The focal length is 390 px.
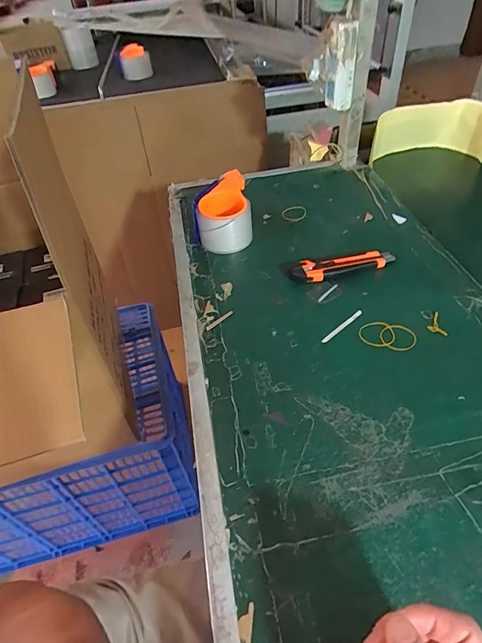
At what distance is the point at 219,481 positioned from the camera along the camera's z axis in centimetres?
38.5

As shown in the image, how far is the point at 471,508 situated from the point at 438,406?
108 mm

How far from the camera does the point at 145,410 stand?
0.866 m

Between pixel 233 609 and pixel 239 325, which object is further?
pixel 239 325

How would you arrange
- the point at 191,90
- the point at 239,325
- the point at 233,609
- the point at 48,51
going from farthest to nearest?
the point at 48,51
the point at 191,90
the point at 239,325
the point at 233,609

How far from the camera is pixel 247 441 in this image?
16.28 inches

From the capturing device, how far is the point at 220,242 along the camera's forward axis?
2.150 feet

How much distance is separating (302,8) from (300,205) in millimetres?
2249

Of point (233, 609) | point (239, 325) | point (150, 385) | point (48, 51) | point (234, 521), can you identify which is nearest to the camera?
point (233, 609)

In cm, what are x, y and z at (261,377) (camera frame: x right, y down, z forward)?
(2.5, 6.7, 47.0)

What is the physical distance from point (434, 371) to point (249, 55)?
1.770m

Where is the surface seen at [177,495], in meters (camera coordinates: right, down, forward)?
(-0.163, 0.448, 1.009)

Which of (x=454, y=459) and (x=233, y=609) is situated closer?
(x=233, y=609)

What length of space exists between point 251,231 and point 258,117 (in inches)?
33.39

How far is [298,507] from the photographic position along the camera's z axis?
36.4 cm

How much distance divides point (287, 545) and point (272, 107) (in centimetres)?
159.3

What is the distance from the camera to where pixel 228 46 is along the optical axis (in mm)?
1472

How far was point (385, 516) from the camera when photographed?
35.2cm

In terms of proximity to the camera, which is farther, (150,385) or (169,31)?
(169,31)

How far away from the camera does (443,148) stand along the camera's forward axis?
0.870 metres

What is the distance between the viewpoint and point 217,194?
670mm

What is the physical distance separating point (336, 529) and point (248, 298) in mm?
322

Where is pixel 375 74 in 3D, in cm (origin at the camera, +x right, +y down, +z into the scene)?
(49.8, -91.5, 145.0)
